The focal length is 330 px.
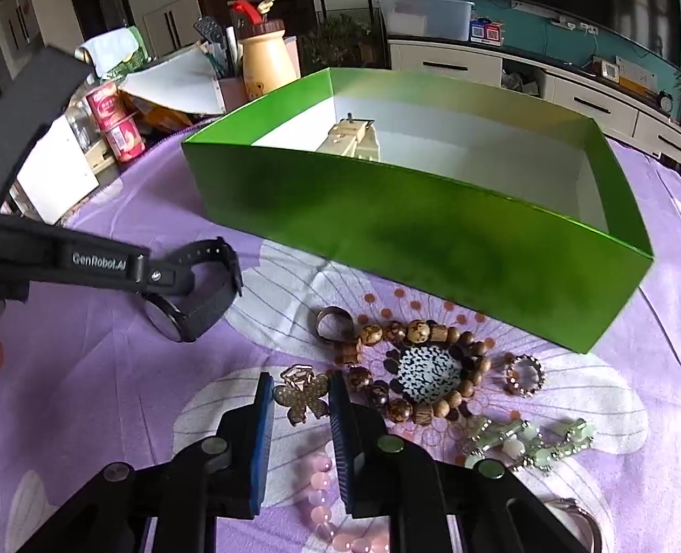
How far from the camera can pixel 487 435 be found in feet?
0.399

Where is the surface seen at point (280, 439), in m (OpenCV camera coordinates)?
(-0.026, 0.072, 0.132)

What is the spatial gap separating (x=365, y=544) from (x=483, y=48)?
6.181 ft

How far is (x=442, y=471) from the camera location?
0.069 metres

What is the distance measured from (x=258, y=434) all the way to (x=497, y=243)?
0.121 m

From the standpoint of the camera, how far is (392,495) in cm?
6.3

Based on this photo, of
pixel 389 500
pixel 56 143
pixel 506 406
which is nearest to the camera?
pixel 389 500

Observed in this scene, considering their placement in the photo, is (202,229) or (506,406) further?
(202,229)

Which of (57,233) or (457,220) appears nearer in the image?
(57,233)

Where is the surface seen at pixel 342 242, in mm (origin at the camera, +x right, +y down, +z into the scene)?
(1, -19, 189)

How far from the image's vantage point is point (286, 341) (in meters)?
0.168

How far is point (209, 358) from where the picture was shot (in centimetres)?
16.3

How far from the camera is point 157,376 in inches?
6.14

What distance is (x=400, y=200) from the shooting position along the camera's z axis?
14.7 centimetres

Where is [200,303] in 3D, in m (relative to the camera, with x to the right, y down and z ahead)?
(-0.073, 0.014, 0.163)

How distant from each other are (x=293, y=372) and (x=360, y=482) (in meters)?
0.064

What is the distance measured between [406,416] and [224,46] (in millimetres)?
536

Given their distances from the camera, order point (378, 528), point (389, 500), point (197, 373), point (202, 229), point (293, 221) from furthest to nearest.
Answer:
point (202, 229) > point (293, 221) > point (197, 373) > point (378, 528) > point (389, 500)

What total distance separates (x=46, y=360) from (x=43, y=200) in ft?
0.858

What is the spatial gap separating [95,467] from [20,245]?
125mm

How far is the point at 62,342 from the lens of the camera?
0.173 metres

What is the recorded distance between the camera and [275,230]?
0.212 metres

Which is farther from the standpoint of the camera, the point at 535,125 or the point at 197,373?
the point at 535,125
